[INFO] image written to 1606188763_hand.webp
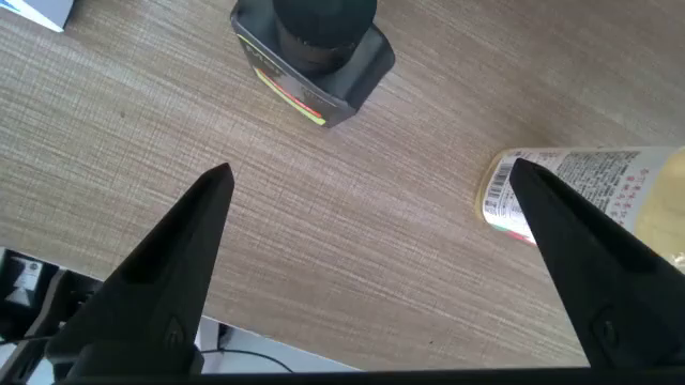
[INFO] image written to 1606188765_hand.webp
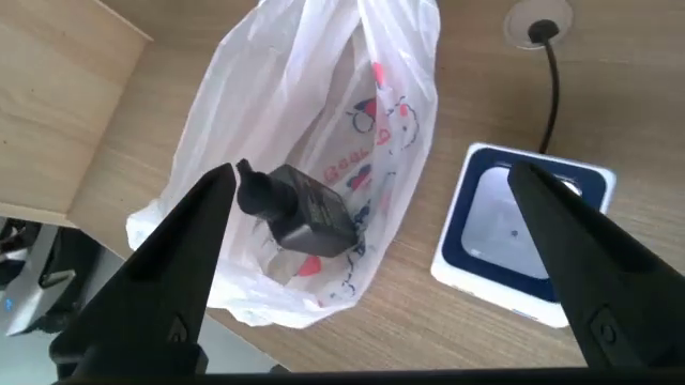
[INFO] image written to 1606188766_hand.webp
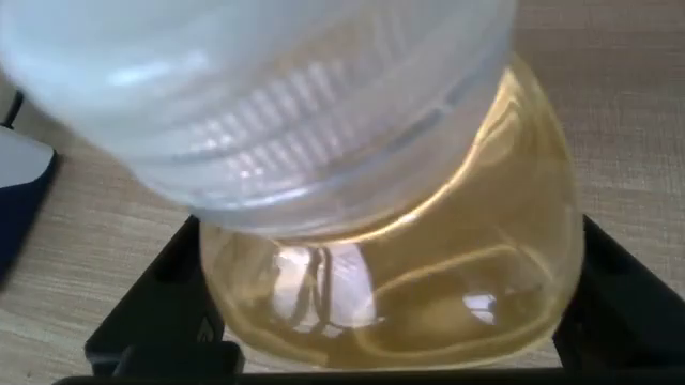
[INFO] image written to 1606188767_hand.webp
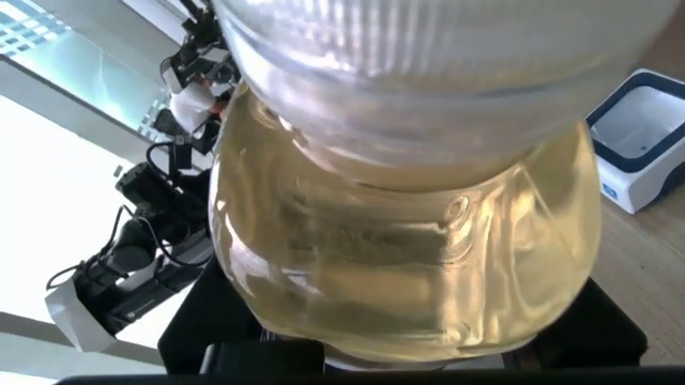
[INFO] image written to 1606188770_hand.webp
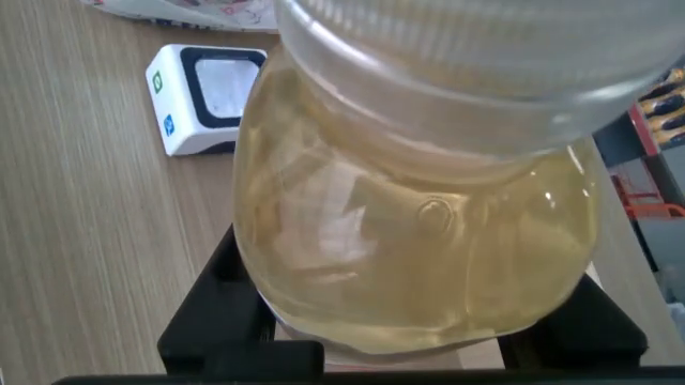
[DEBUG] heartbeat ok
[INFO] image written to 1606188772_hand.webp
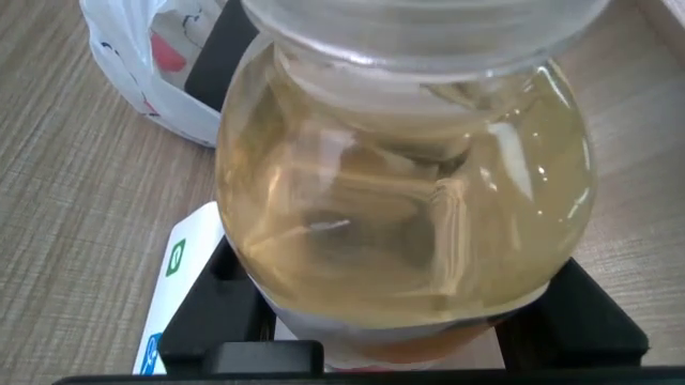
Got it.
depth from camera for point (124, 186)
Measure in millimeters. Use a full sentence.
Along the camera's viewing axis, point (124, 186) is 204 mm out.
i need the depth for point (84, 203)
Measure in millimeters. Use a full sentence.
Point (84, 203) lies at roughly 187 mm from the camera.
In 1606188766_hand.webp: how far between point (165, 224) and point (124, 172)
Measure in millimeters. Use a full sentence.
From point (165, 224) to point (124, 172) it is 61 mm.
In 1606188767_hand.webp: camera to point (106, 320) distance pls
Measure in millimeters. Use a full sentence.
Point (106, 320) appears at a camera distance of 563 mm.
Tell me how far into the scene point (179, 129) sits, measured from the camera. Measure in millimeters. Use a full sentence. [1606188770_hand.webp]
Judging by eye, point (179, 129) is 332 mm from the camera.
